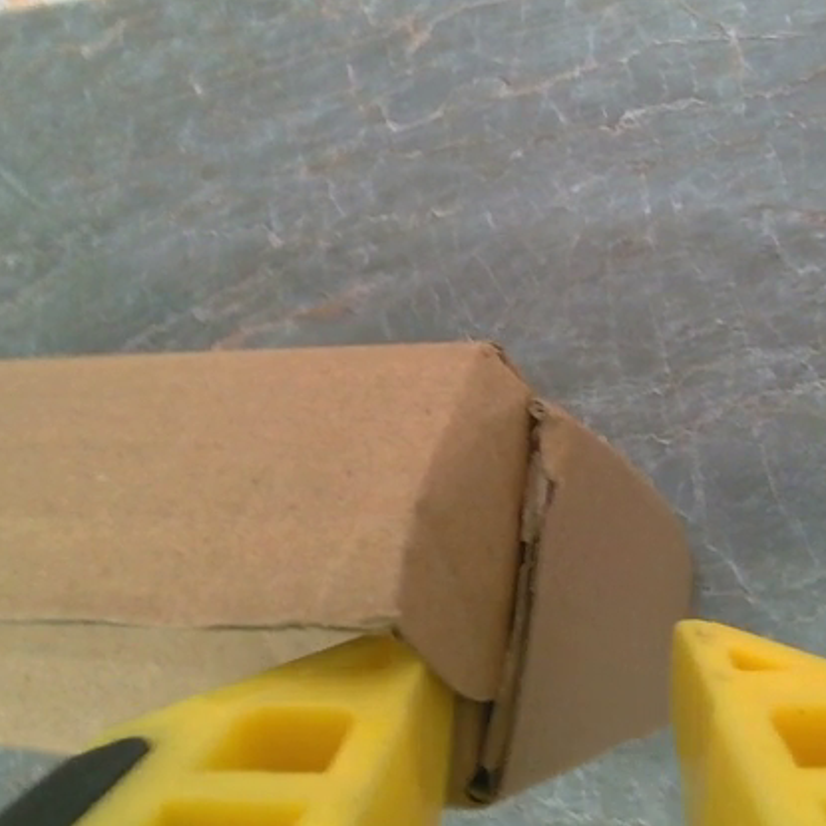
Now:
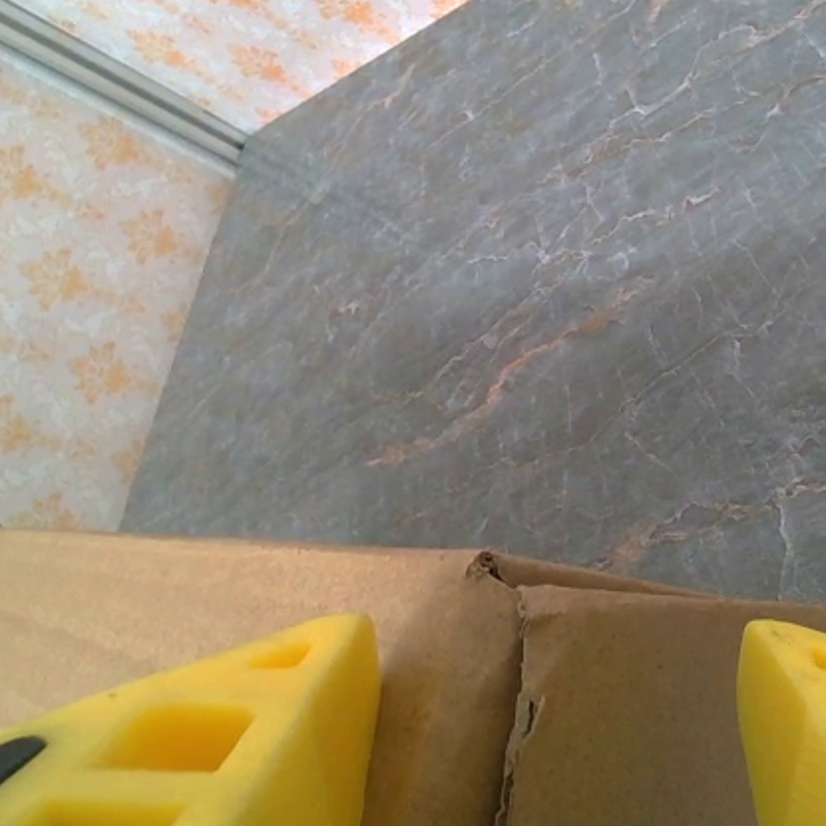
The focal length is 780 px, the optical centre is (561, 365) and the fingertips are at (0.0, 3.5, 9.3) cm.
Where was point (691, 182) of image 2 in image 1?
[437, 197]
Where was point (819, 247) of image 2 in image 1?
[547, 269]
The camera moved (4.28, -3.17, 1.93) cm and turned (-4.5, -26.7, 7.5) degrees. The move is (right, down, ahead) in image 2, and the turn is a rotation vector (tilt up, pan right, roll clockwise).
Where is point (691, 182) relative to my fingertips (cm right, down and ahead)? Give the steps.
In image 1: (437, 197)
Lens distortion: small
With the camera's turn undone = (437, 197) rotated by (4.5, 26.7, -7.5) degrees = (783, 118)
Disparity in x = 783 - 691 = 92 px
Pixels from centre = 783 - 561 = 222 px
Depth = (focal length · move right - pixels from centre · move ahead) / disparity = (780 · 4.28 - 222 · 1.93) / 92 = (3338.4 - 428.46) / 92 = 2909.94 / 92 = 31.6 cm
Right of the camera = (x - centre x) · depth / focal length = (691 - 561) · 31.6 / 780 = 5.3 cm
Down from the camera = (y - centre y) · depth / focal length = (182 - 365) · 31.6 / 780 = -7.4 cm
From the fingertips = (right, down, depth) - fingertips = (5.3, -7.4, 31.6) - (0.0, 3.5, 9.3) = (5.3, -10.9, 22.3) cm
Is that point where the fingertips would close? no
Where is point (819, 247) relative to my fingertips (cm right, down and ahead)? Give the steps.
In image 1: (547, 269)
Lens distortion: small
With the camera's turn undone = (547, 269) rotated by (4.5, 26.7, -7.5) degrees = (918, 168)
Disparity in x = 918 - 819 = 99 px
Pixels from centre = 918 - 561 = 357 px
Depth = (focal length · move right - pixels from centre · move ahead) / disparity = (780 · 4.28 - 357 · 1.93) / 99 = (3338.4 - 689.01) / 99 = 2649.39 / 99 = 26.8 cm
Right of the camera = (x - centre x) · depth / focal length = (819 - 561) · 26.8 / 780 = 8.9 cm
Down from the camera = (y - centre y) · depth / focal length = (247 - 365) · 26.8 / 780 = -4.1 cm
From the fingertips = (right, down, depth) - fingertips = (8.9, -4.1, 26.8) - (0.0, 3.5, 9.3) = (8.9, -7.6, 17.5) cm
Is that point where the fingertips would close? no
